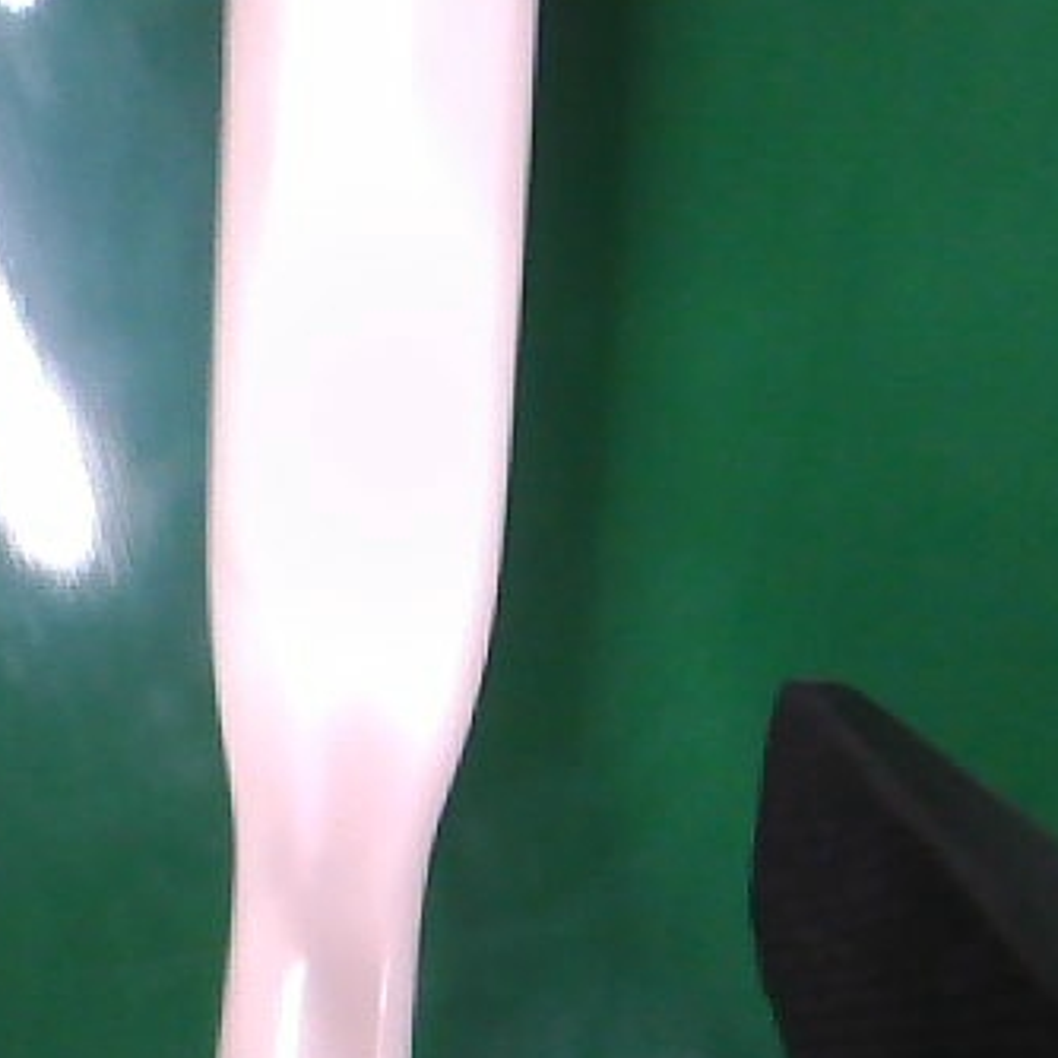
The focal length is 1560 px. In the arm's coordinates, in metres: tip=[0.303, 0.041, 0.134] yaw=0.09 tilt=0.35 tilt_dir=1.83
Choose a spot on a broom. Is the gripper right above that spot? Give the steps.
Broom: pixel (362, 432)
Spot straight below the gripper: (388, 638)
Error right in the image ≈ -0.004 m
Error up in the image ≈ 0.025 m
Image right, in the arm's axes = (cos(yaw), sin(yaw)) = (cos(0.09), sin(0.09)) = (0.996, 0.090)
Image up, in the arm's axes = (-sin(yaw), cos(yaw)) = (-0.090, 0.996)
Move = error right · image right + error up · image up = -0.004 · (0.996, 0.090) + 0.025 · (-0.090, 0.996) = (-0.006, 0.025) m
New position = tip + move = (0.303, 0.041) + (-0.006, 0.025) = (0.297, 0.066) m
Distance to move = √((-0.006)² + 0.025²) = 0.026 m
Lined up (within 0.02 m)? 0.026 ≥ 0.02, so no
